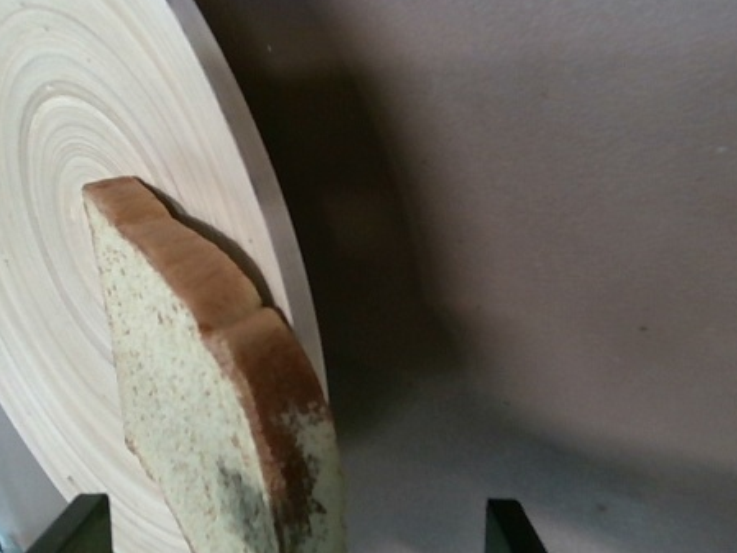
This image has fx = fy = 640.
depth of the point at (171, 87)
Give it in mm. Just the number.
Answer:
169
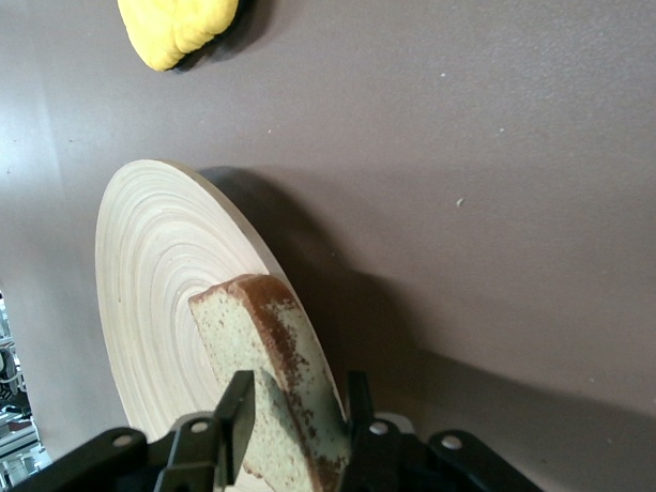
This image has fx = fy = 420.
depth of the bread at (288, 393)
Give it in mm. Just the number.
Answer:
154
